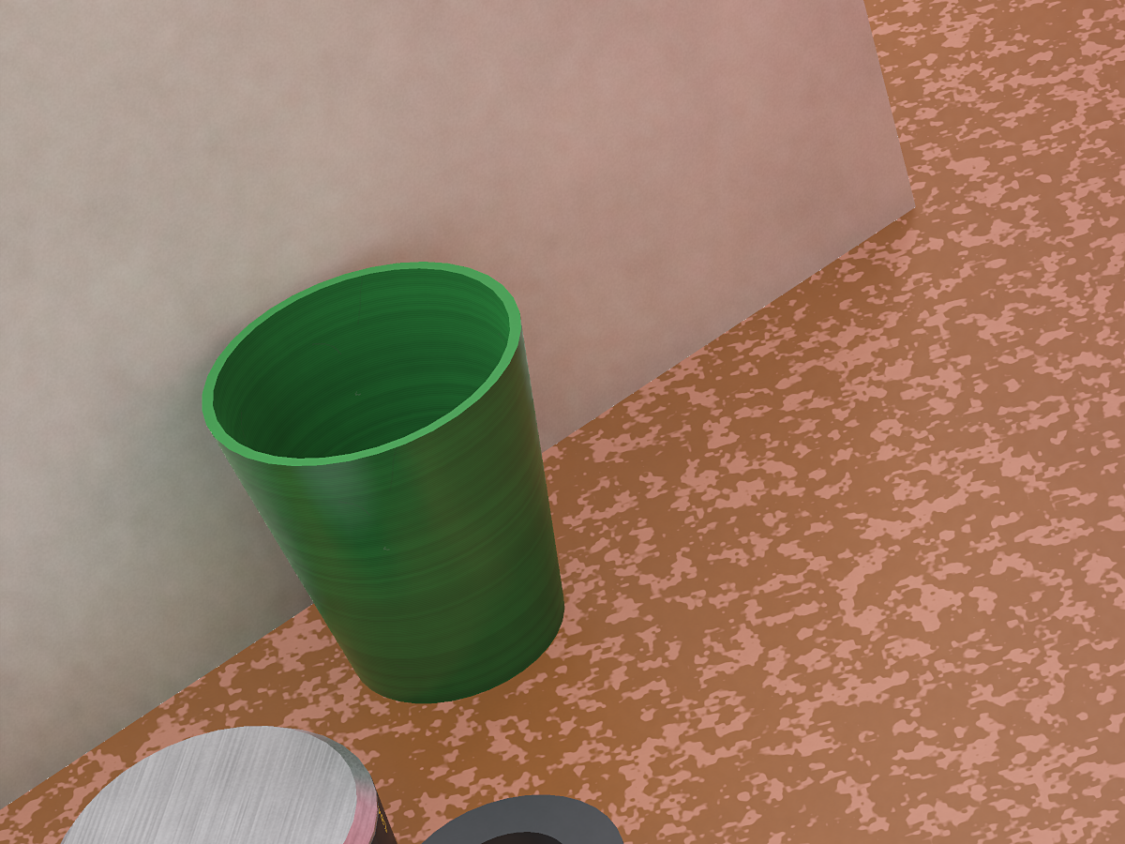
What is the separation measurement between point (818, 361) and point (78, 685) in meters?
0.231

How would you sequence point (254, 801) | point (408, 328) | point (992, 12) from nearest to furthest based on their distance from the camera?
point (254, 801)
point (408, 328)
point (992, 12)

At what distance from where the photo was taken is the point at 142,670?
1060mm

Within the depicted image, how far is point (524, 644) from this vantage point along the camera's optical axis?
1.034 metres

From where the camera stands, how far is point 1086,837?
93.2 centimetres

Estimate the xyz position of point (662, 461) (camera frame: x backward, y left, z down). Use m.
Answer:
(-1.096, -0.028, 0.011)

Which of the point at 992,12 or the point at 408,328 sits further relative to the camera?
the point at 992,12

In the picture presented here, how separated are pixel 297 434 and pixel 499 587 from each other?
7.4cm

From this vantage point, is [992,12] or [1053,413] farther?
[992,12]

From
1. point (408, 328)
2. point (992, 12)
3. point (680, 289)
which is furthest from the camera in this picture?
point (992, 12)

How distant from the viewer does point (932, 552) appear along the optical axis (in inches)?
40.65

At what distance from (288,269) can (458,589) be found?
10.0cm

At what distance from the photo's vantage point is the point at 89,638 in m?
1.046

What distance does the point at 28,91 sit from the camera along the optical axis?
0.974 meters

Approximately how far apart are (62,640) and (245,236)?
119 millimetres

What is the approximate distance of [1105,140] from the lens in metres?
1.166

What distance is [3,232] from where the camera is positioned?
0.984m

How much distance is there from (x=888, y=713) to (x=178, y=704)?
0.203 metres

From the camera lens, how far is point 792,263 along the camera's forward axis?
45.04 inches

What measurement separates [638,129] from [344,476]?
16.7cm

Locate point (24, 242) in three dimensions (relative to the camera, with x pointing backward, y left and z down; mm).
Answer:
(-989, 136, -45)

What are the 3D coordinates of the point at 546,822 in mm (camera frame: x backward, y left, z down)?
(-958, 4, 98)

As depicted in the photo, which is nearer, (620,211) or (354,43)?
(354,43)
